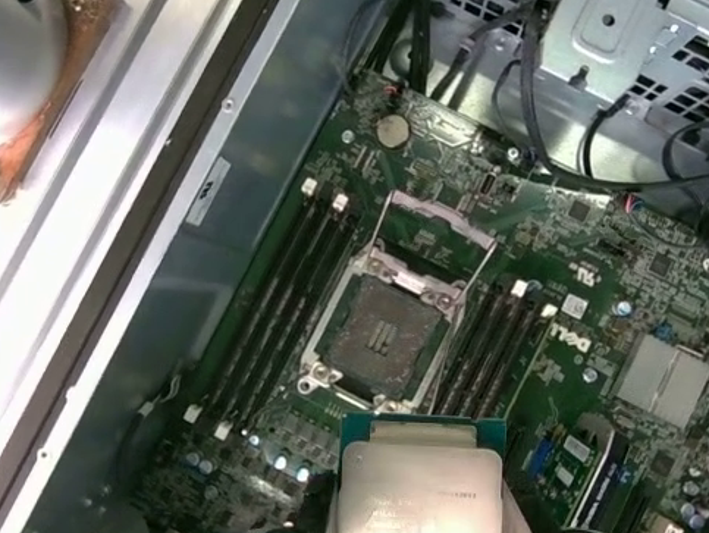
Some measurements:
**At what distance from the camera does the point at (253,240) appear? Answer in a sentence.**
The point at (253,240) has a depth from the camera of 13.6 inches.

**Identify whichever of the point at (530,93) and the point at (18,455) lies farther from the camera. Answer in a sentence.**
Comparing how far the point at (530,93) and the point at (18,455) are from the camera, the farther is the point at (530,93).

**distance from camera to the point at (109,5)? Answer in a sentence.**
From where the picture was taken, the point at (109,5) is about 15.2 inches away.

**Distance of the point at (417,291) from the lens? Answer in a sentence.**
Relative to the camera, the point at (417,291) sits at a depth of 13.5 inches.

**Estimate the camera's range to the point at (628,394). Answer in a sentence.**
In camera coordinates, the point at (628,394) has a depth of 12.9 inches.

